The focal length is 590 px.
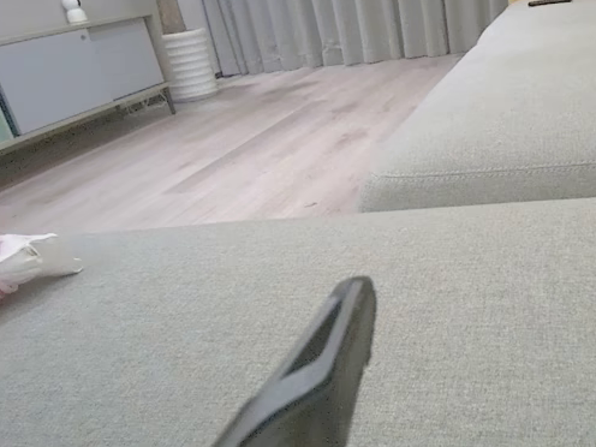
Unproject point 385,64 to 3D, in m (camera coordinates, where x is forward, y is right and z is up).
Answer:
(3.834, 0.543, 1.019)

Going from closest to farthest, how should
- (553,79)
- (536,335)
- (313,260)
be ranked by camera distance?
(536,335) < (313,260) < (553,79)

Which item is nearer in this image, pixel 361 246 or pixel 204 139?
pixel 361 246

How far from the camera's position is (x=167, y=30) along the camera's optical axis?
370.9 cm

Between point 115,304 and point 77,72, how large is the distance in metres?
2.644

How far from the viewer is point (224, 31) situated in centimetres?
436.2

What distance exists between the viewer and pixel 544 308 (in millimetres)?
295

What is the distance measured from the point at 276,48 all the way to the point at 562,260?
162.34 inches

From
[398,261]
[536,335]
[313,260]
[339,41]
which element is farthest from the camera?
[339,41]

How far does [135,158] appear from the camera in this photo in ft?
8.792

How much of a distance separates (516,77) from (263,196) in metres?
1.032

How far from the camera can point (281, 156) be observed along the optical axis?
2230mm

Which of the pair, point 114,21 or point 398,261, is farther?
point 114,21

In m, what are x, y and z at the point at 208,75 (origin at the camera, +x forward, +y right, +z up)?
(3.763, -0.485, 0.854)

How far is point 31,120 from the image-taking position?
2.672 metres

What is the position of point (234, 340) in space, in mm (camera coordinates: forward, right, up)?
(356, -34, -66)

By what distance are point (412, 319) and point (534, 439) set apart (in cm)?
11.1

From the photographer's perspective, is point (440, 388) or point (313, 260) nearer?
point (440, 388)

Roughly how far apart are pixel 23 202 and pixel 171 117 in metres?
1.155

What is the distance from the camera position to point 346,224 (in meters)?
0.498

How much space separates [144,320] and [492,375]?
234 mm

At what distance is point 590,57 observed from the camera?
3.178 ft

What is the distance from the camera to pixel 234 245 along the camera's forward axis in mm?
509
